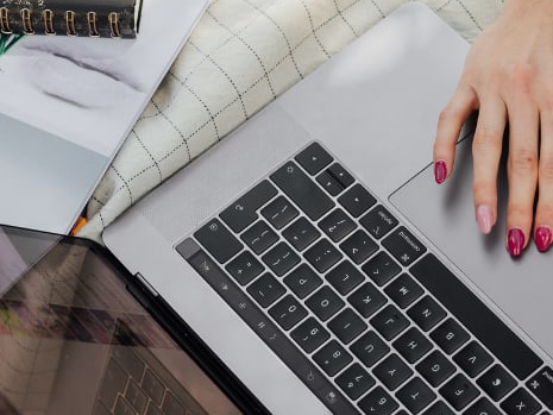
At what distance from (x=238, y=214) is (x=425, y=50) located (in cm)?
24

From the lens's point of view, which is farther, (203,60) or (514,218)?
(203,60)

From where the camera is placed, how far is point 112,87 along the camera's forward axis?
1.03 metres

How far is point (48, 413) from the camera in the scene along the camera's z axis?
31.5 inches

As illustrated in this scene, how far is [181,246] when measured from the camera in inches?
37.1

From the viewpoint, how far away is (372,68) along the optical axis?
3.27 ft

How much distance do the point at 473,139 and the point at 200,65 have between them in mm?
277

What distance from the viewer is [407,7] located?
1024mm

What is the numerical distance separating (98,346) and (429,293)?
27 cm

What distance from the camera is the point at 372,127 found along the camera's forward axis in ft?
3.16

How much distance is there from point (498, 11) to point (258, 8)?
245 mm

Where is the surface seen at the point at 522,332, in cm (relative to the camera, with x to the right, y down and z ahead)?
(20, 10, 85)

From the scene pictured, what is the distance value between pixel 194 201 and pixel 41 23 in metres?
0.22

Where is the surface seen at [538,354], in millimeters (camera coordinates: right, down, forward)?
(210, 119, 841)

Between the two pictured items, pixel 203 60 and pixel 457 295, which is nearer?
pixel 457 295

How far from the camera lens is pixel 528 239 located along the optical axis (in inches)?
34.8

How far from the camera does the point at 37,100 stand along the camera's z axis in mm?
1030

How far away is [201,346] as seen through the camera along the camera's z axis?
35.5 inches

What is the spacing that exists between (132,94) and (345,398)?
363 millimetres

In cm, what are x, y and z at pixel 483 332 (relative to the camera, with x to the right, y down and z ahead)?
(17, 10, 86)
